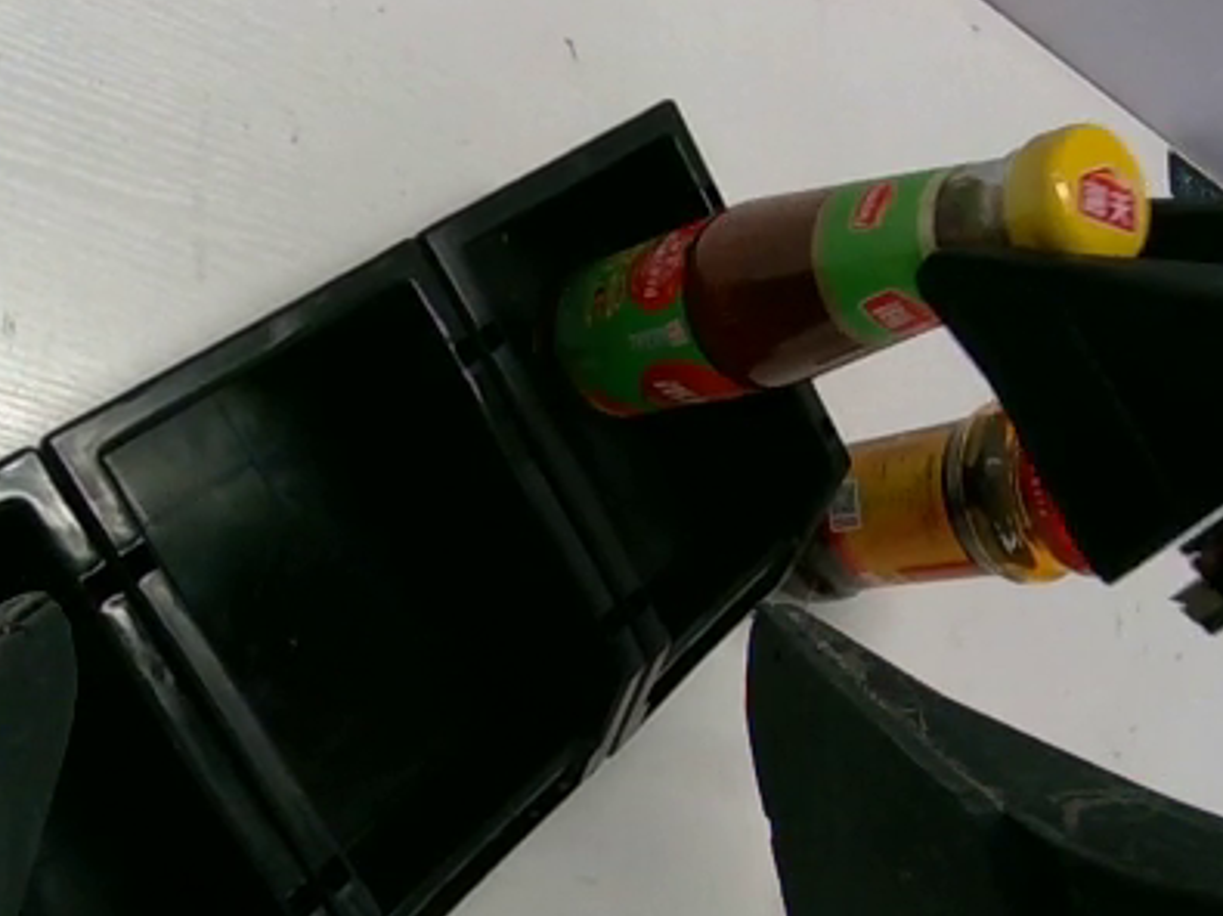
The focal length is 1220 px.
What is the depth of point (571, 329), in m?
0.38
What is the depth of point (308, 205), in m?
0.41
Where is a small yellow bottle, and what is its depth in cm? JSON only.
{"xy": [948, 499], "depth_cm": 42.2}
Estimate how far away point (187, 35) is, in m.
0.39
